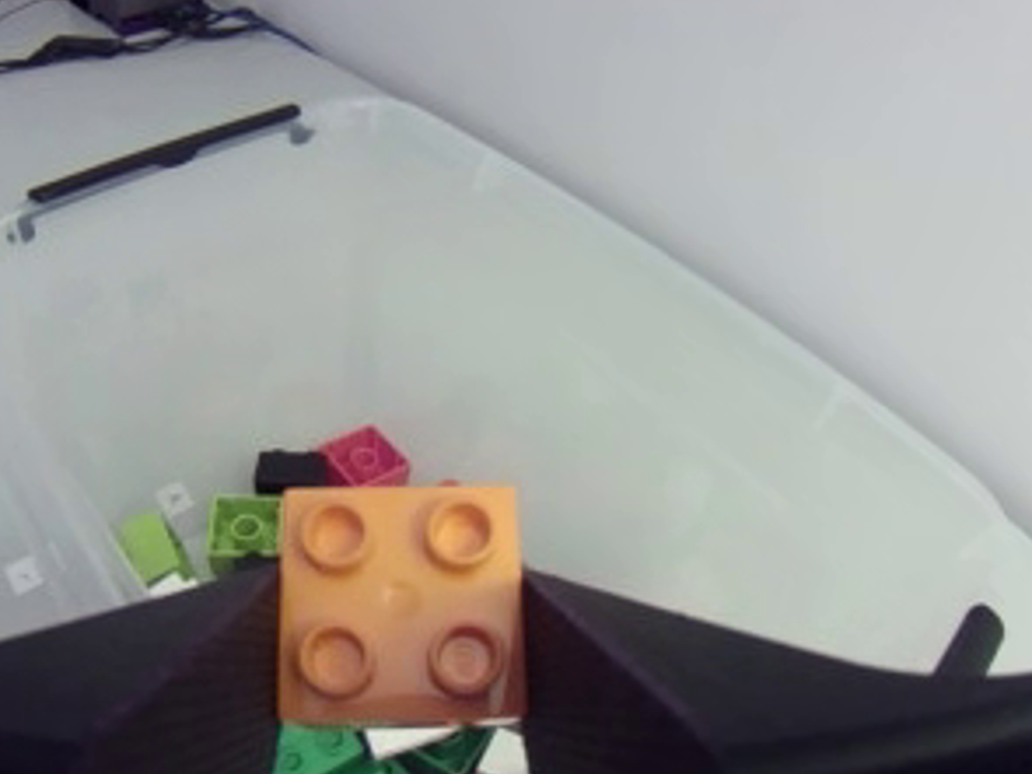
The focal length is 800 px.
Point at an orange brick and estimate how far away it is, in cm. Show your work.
Pixel: (400, 555)
Edge pixels: (400, 488), (400, 719)
Apparent size = 719 - 488 = 231 px
True size ≈ 2.9 cm
Distance from the camera = focal length * true size / apparent size = 800 * 2.9 / 231 = 10.0 cm
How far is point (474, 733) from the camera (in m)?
0.268
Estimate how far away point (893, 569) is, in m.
0.187
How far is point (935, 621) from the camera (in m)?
0.159
